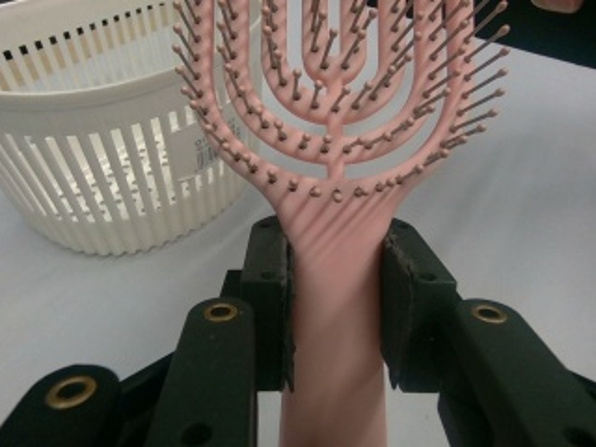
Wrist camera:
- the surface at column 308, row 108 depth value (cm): 7.9
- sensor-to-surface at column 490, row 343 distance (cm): 6.2
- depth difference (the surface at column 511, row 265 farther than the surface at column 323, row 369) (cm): 15.0
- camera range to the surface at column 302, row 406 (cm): 8.8
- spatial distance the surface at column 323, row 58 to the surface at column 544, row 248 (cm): 22.7
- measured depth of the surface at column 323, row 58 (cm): 7.9
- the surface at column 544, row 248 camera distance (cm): 24.7
